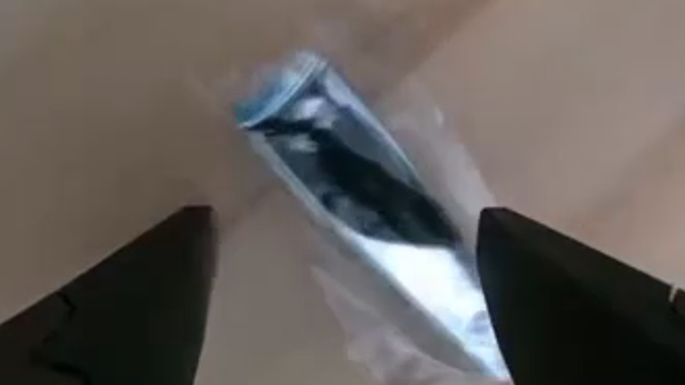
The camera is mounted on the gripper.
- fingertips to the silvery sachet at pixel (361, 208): 0.3 in
